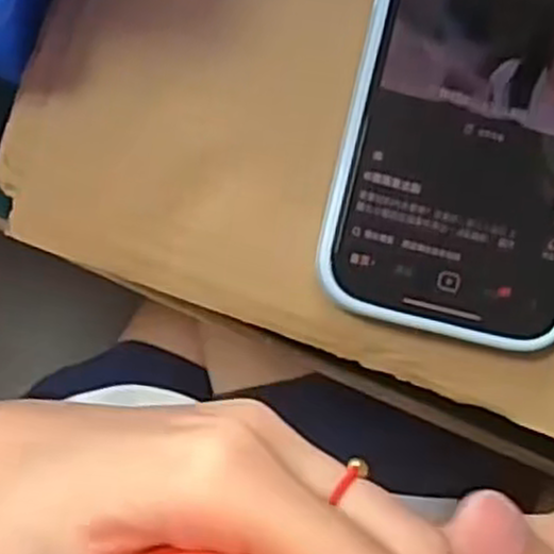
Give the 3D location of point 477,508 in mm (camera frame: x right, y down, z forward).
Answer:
(38, 44, 155)

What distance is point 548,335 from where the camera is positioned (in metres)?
0.236

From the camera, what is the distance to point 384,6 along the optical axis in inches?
9.37

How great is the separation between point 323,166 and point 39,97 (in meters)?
0.080

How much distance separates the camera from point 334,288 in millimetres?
233

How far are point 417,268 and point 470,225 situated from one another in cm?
1.9

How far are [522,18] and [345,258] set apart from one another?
0.084m

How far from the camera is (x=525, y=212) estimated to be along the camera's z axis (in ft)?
0.782

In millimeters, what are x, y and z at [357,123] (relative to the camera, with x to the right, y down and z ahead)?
(22, -42, 236)

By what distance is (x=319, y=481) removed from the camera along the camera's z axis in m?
0.165

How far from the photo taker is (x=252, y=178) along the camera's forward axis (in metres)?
0.243

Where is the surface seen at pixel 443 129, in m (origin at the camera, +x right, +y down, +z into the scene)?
(0.047, -0.041, 0.237)

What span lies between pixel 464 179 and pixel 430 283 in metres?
0.031

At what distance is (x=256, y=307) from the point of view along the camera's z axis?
24.5cm

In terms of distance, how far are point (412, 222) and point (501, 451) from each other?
0.107 m

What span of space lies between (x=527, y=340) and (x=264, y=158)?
0.300 ft

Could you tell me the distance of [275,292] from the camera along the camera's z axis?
0.244 meters

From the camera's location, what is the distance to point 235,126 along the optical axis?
244 mm
